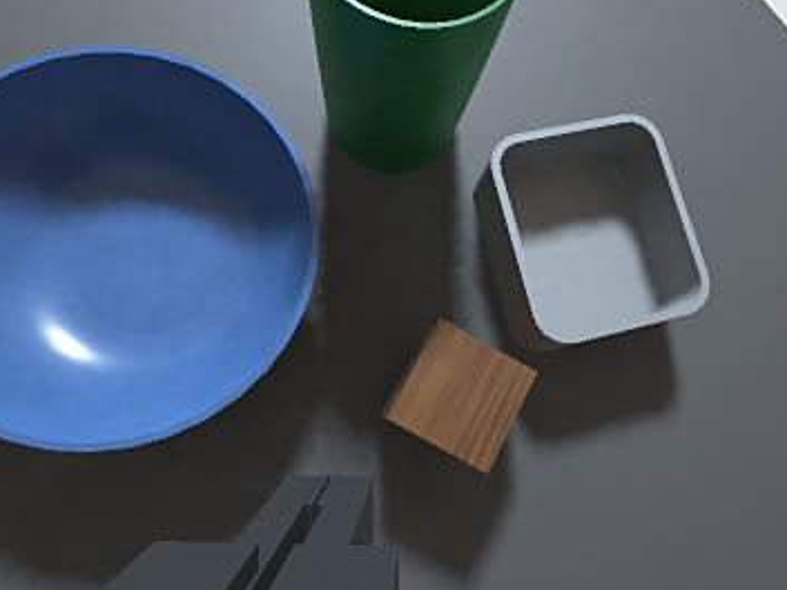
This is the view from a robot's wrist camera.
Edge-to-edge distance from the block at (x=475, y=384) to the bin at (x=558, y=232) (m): 0.018 metres
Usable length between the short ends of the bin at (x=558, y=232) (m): 0.091 metres
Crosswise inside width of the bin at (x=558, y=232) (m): 0.078 metres
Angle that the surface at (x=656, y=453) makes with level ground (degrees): 0°
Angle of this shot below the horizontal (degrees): 78°
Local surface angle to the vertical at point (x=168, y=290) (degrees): 90°
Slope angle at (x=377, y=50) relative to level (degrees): 89°
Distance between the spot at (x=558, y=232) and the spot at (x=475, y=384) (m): 0.105 metres
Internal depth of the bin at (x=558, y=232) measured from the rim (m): 0.036 metres
